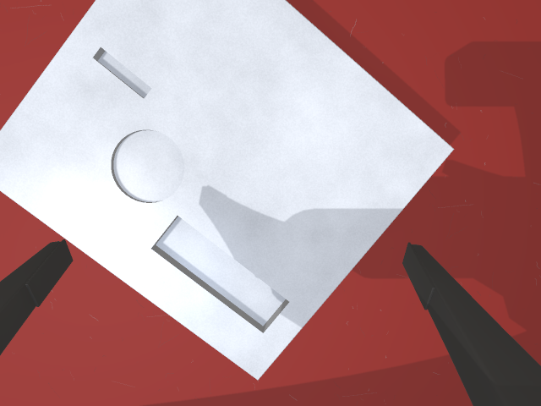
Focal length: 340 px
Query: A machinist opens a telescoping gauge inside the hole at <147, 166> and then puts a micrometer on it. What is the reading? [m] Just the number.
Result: 0.036
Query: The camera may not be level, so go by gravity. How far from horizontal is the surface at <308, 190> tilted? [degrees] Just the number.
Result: 0
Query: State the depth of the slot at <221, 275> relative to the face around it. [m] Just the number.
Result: 0.008
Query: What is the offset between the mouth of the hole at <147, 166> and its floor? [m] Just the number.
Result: 0.003
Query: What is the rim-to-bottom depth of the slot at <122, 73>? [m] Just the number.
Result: 0.005
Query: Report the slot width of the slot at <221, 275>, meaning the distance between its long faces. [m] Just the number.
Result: 0.022
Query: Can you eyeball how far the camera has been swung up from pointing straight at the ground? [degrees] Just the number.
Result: 7
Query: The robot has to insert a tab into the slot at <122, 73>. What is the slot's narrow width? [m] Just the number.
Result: 0.006
